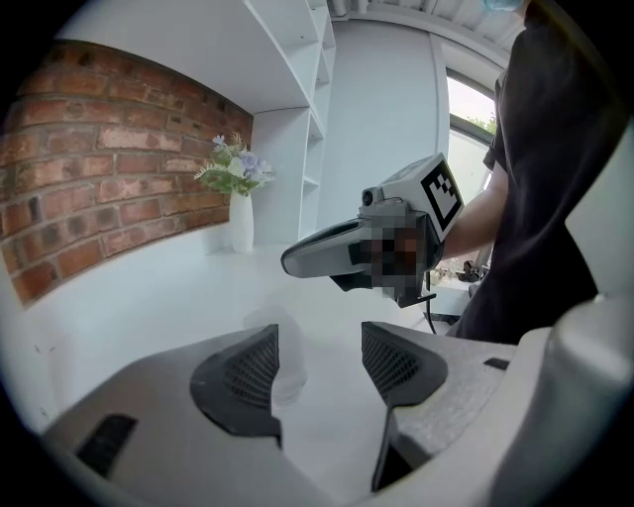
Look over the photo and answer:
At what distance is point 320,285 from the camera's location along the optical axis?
0.34 meters

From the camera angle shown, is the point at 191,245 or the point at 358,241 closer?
the point at 358,241

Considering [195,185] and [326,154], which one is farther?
[326,154]

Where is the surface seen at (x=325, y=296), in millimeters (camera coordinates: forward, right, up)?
(300, 14, -91)

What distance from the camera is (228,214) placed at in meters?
0.56

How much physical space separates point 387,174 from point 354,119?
35.0cm

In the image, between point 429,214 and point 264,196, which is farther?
point 264,196

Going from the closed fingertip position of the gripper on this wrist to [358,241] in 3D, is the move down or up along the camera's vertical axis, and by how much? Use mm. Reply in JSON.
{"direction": "up", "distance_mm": 63}

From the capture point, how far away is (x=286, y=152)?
465 millimetres

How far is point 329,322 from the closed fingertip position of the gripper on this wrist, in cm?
14.1

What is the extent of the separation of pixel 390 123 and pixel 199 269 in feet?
3.43

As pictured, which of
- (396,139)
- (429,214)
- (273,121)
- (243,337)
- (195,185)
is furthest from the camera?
(396,139)

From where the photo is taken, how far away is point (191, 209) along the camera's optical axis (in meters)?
0.39

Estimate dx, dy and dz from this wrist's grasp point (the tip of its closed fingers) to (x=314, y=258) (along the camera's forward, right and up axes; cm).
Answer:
(1.9, -1.2, 4.8)

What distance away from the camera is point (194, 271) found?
31.4 cm

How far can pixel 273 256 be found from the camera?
1.477ft

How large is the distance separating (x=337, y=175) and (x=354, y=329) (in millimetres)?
747

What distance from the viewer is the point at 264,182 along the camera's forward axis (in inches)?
15.11

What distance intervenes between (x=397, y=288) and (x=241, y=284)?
298mm

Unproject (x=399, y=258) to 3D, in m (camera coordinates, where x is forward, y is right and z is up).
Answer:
(0.125, 0.073, -0.006)

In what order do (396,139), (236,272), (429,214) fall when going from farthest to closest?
(396,139), (236,272), (429,214)

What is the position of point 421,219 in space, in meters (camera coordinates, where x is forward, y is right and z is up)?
(0.106, 0.083, 0.027)

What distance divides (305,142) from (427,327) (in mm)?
614

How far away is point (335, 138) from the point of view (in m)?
0.68

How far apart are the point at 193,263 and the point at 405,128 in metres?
1.10

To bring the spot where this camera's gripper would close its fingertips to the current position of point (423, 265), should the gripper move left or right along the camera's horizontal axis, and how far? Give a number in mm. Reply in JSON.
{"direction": "right", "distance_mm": 85}

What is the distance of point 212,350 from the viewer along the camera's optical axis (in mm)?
49
